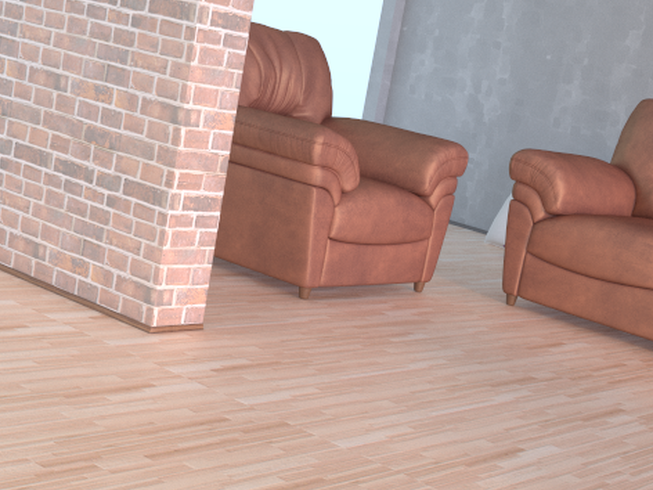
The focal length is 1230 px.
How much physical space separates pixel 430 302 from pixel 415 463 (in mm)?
2013

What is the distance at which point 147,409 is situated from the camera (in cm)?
295

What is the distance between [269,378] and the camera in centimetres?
338

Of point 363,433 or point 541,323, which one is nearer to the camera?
point 363,433

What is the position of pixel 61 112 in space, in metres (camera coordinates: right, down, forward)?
(-0.79, -0.39, 3.89)

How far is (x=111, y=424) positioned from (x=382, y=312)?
1851 mm

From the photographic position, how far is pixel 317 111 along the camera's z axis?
520 centimetres

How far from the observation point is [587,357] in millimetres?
4365

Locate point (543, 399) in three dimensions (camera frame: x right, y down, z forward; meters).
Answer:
(0.66, 0.47, 3.67)

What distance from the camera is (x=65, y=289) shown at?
3.89m

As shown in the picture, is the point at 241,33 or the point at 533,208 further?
the point at 533,208

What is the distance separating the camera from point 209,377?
3.30 m

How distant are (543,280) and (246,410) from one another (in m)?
2.20

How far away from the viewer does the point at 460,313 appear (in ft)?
15.6

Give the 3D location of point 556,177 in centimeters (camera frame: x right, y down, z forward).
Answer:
(93, -27, 492)

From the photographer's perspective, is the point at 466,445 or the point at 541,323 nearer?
the point at 466,445

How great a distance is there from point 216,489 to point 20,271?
174 centimetres

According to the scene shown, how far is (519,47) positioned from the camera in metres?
7.07

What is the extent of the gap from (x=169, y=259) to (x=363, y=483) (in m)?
1.18

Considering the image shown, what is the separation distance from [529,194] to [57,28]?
2.02 metres

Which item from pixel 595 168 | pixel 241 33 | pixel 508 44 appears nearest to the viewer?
pixel 241 33

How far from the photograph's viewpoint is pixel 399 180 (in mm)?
4895

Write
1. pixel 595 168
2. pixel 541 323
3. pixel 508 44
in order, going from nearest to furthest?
pixel 541 323
pixel 595 168
pixel 508 44
